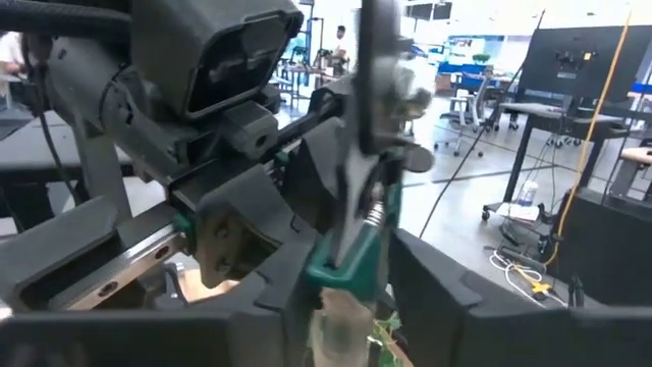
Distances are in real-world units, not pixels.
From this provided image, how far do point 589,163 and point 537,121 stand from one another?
44.9cm

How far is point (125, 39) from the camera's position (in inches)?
6.13

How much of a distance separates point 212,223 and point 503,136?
20.424 ft

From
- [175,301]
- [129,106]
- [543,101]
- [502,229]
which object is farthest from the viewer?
[502,229]

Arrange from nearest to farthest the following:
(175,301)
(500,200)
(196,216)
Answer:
(196,216) → (175,301) → (500,200)

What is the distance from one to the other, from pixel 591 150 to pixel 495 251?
90.6cm

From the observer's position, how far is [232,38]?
0.389ft

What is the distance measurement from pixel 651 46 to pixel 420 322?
8.659 feet

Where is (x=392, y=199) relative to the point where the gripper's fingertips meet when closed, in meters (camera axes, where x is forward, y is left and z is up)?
(-0.014, -0.009, 0.015)

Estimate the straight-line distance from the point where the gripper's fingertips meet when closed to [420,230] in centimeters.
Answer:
262.6

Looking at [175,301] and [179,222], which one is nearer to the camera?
[179,222]

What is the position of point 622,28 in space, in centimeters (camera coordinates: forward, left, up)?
(188.0, -171.2, 90.2)

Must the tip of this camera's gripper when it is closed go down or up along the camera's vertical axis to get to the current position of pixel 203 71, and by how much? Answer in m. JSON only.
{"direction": "up", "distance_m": 0.060}

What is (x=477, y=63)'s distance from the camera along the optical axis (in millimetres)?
4307

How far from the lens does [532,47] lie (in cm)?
234.8

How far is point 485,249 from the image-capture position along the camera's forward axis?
2.415 m

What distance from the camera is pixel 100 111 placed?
0.159 m

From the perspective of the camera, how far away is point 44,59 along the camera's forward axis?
0.192 meters

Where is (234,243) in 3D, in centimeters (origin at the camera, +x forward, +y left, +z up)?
(13.7, 3.7, -2.4)

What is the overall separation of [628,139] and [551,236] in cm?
91.4

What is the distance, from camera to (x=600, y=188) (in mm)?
2200

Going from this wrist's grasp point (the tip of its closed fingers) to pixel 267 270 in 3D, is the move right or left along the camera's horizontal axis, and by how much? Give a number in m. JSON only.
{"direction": "left", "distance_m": 0.023}

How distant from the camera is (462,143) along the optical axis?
4.755 metres

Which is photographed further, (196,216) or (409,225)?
(409,225)

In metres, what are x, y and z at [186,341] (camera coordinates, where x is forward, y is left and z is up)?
(0.035, 0.015, -0.017)

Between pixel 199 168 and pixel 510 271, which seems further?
pixel 510 271

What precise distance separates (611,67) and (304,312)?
257.4 cm
